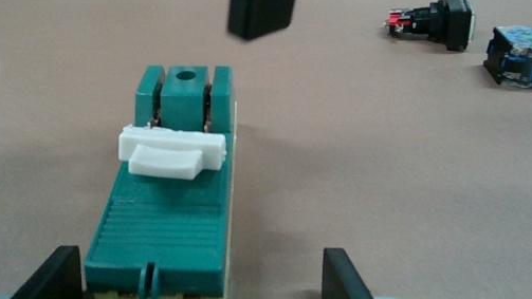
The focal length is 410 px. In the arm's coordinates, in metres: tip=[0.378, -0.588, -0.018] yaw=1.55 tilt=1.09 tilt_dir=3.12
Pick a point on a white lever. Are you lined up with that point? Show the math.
White lever: at (172, 152)
Where the gripper would land if lowered vertically: (202, 272)
Gap right in the image ~ -0.009 m
Gap up in the image ~ 0.009 m
Image right, in the arm's axes = (cos(yaw), sin(yaw)) = (cos(1.55), sin(1.55)) = (0.021, 1.000)
Image up, in the arm's axes = (-sin(yaw), cos(yaw)) = (-1.000, 0.021)
Move = gap right * image right + gap up * image up = -0.009 * (0.021, 1.000) + 0.009 * (-1.000, 0.021) = (-0.009, -0.009) m
Target = tip + move = (0.378, -0.588) + (-0.009, -0.009) = (0.369, -0.597) m
Length of the move = sqrt((-0.009)**2 + (-0.009)**2) = 0.013 m
Lined up (within 0.02 m)? 0.013 < 0.02, so yes
